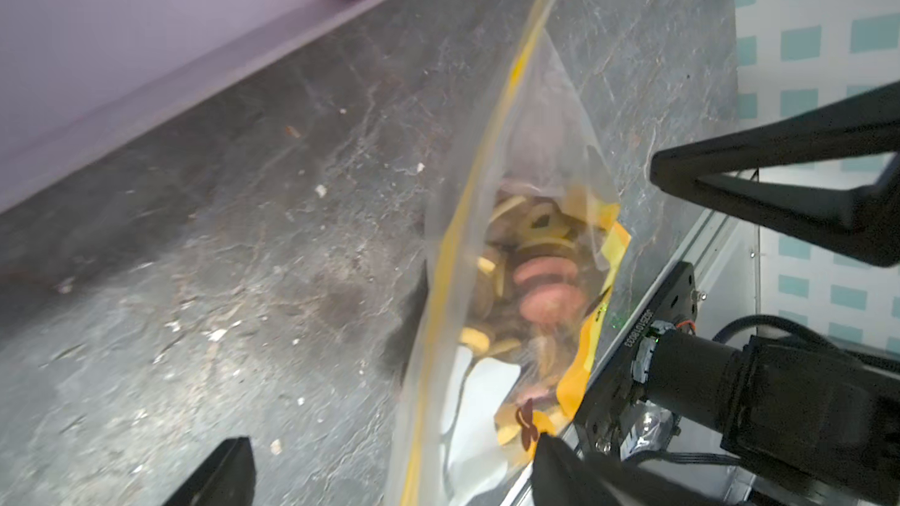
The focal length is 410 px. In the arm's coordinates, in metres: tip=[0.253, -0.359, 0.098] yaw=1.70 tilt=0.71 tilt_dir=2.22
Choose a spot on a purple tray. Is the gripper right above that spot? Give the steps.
Purple tray: at (23, 12)
Going straight down, the gripper lands at: (260, 342)
Offset right in the picture ≈ -0.059 m
Offset up in the picture ≈ 0.102 m
Picture right, in the arm's axes = (cos(yaw), sin(yaw)) = (cos(1.70), sin(1.70)) = (-0.129, 0.992)
Picture up, in the arm's axes = (-sin(yaw), cos(yaw)) = (-0.992, -0.129)
Move = offset right × picture right + offset up × picture up = -0.059 × (-0.129, 0.992) + 0.102 × (-0.992, -0.129) = (-0.094, -0.072) m
Goal = tip + move = (0.253, -0.359) + (-0.094, -0.072) = (0.159, -0.431) m
Distance to move = √((-0.094)² + (-0.072)²) = 0.118 m
Lined up (within 0.02 m)? 0.118 ≥ 0.02, so no
